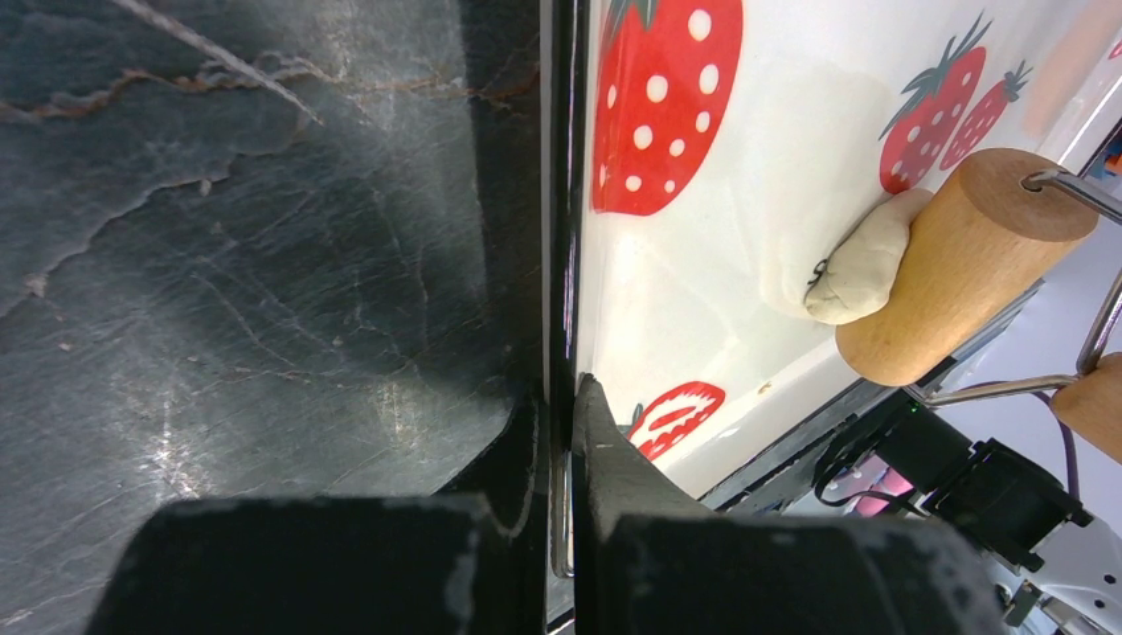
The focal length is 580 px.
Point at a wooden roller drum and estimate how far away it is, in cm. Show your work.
Location: (959, 258)
Endpoints: (914, 220), (995, 314)
Size in the image = sqrt((995 - 914)**2 + (314 - 220)**2) = 124 px
True size ~ 4.1 cm
Distance from the camera = focal length * true size / size in the image = 580 * 4.1 / 124 = 19.2 cm
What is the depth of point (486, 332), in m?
0.12
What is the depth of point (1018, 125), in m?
0.24
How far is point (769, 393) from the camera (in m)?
0.27
